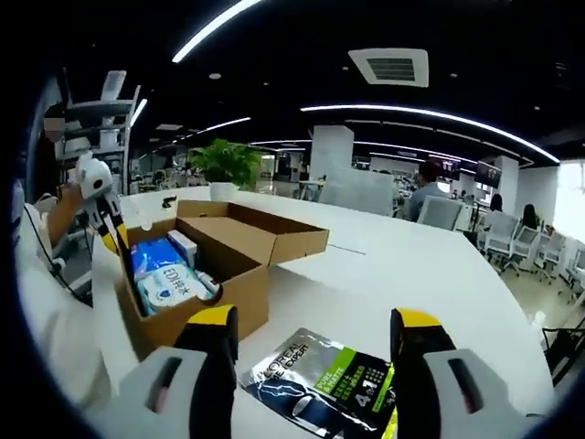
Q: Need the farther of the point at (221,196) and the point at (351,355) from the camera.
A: the point at (221,196)
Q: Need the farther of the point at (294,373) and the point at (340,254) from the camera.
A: the point at (340,254)
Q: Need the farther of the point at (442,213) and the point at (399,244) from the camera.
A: the point at (442,213)
